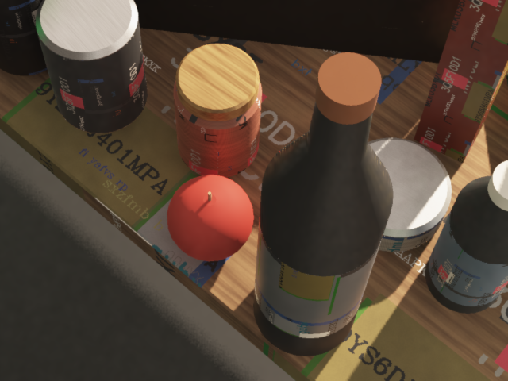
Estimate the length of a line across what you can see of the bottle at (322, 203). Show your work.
Real size ≈ 7.4 cm
Edges: (260, 199), (391, 209)
Size in pixels = √((391 - 260)² + (209 - 199)²) = 131 px
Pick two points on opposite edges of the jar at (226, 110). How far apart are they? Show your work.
Real size ≈ 6.2 cm
Edges: (175, 110), (260, 110)
Size in pixels = 260 - 175 = 85 px
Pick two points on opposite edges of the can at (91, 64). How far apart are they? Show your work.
Real size ≈ 7.2 cm
Edges: (48, 70), (143, 58)
Size in pixels = √((143 - 48)² + (70 - 58)²) = 96 px
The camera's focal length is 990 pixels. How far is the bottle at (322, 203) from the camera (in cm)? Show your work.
Distance from the camera = focal length × real size / size in pixels = 990 × 7.4 / 131 = 55.9 cm
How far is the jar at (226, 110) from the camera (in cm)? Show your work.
Distance from the camera = focal length × real size / size in pixels = 990 × 6.2 / 85 = 72.2 cm
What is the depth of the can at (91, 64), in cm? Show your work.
Distance from the camera = focal length × real size / size in pixels = 990 × 7.2 / 96 = 74.2 cm
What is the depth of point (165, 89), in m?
0.820
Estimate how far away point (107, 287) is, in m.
1.594
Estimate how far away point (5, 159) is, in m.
1.698
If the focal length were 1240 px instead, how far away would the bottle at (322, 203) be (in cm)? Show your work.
Distance from the camera = focal length × real size / size in pixels = 1240 × 7.4 / 131 = 70.0 cm
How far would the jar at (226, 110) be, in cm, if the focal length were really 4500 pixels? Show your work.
Distance from the camera = focal length × real size / size in pixels = 4500 × 6.2 / 85 = 328.2 cm
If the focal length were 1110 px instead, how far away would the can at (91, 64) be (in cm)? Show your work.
Distance from the camera = focal length × real size / size in pixels = 1110 × 7.2 / 96 = 83.2 cm
